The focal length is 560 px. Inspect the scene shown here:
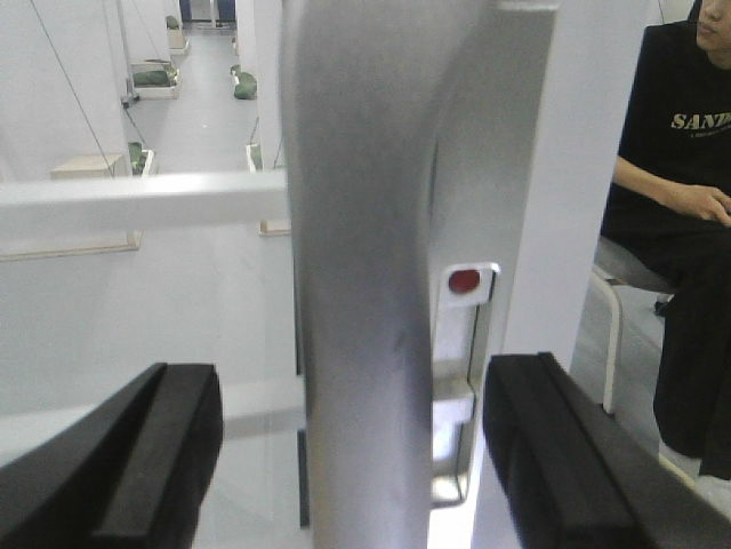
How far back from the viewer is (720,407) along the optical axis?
3.769 feet

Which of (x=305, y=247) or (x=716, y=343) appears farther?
(x=716, y=343)

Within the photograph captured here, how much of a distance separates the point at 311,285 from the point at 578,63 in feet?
0.483

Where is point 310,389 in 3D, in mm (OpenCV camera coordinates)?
(-9, 31, 124)

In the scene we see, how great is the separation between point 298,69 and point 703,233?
1333 millimetres

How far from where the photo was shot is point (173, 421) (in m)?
0.098

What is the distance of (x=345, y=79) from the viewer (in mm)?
94

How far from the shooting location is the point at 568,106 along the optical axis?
0.679ft

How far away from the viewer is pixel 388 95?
9.6 cm

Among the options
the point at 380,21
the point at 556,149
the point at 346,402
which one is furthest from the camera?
the point at 556,149

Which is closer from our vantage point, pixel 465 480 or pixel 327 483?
pixel 327 483

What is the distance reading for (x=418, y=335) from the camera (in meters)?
0.116

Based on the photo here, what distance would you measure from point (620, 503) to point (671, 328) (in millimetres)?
1342

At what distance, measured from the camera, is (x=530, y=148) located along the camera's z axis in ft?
0.693

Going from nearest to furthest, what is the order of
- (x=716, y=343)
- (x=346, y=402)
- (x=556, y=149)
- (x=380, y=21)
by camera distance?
1. (x=380, y=21)
2. (x=346, y=402)
3. (x=556, y=149)
4. (x=716, y=343)

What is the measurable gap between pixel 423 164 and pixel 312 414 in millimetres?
62

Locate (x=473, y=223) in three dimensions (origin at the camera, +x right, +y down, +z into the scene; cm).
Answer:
(5.0, -1.1, 23.5)

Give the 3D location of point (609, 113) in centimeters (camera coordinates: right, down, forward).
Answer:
(9.6, -5.1, 21.1)

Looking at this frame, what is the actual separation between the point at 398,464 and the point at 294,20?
0.095 metres

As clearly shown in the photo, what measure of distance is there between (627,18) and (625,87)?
2.5 cm

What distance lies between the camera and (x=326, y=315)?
11.2cm

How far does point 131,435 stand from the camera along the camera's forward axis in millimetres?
95
